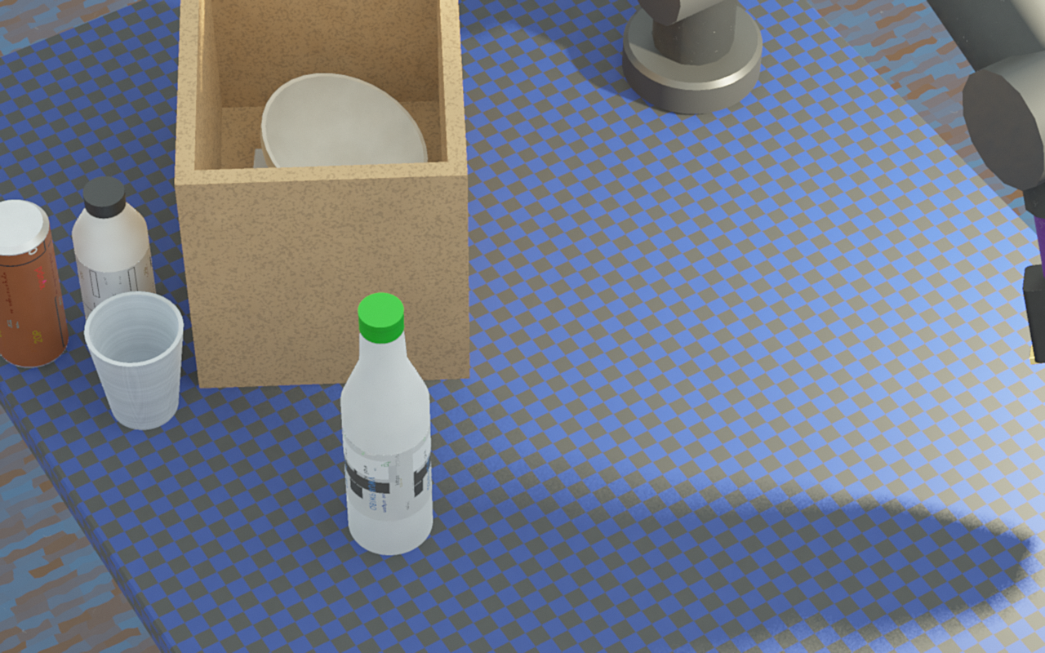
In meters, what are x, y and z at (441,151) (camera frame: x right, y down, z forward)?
(-0.064, -0.139, 2.332)

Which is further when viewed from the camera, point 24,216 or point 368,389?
point 24,216

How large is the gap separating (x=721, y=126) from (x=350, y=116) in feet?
0.974

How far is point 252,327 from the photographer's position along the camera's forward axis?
212.9cm

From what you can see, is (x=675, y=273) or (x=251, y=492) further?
(x=675, y=273)

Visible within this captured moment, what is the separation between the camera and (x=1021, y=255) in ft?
7.443

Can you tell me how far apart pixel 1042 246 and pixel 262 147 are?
61.0 centimetres

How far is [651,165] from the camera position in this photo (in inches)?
91.66

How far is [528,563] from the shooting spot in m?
2.077

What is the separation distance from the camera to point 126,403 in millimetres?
2124

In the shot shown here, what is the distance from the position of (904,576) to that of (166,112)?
716 mm

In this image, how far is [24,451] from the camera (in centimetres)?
317.2

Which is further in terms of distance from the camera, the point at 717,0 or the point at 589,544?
the point at 717,0

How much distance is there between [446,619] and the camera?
6.714 feet

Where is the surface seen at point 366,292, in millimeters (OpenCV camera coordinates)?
(-112, -24, 2106)

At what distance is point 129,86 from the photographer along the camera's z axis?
7.811 ft

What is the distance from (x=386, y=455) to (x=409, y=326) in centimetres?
16.8
